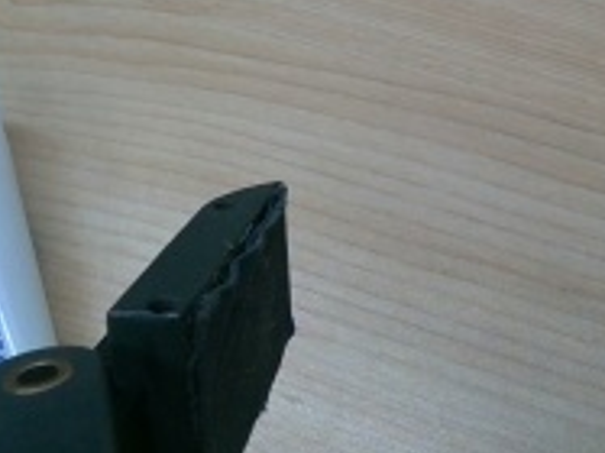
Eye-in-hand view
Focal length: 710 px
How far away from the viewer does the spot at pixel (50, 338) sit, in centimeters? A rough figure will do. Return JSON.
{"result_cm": 16}

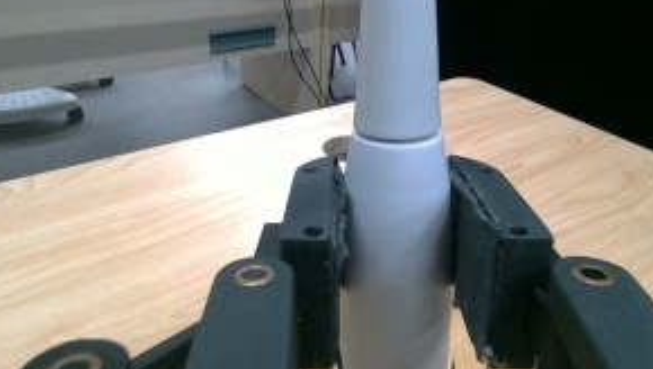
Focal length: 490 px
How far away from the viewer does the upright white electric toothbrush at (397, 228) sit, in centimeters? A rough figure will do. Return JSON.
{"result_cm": 9}

